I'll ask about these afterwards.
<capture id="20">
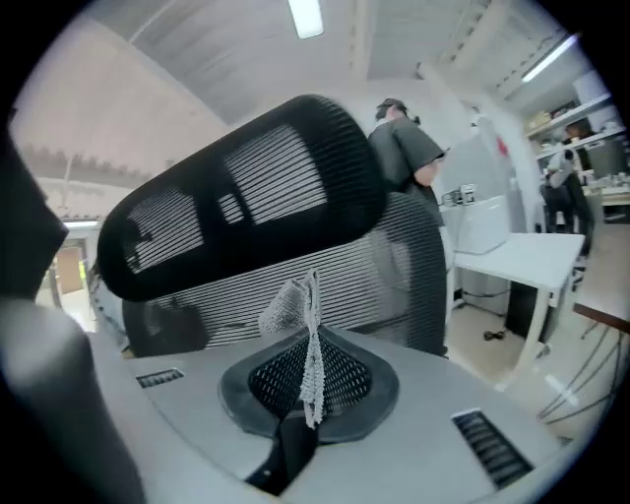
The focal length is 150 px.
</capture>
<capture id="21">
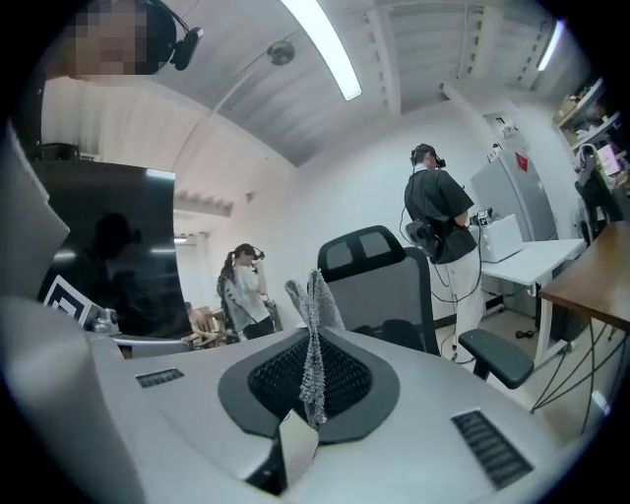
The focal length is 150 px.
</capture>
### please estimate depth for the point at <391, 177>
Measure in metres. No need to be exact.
2.1 metres

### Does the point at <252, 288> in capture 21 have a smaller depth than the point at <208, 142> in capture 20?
yes

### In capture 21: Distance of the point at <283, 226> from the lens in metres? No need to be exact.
3.0 metres

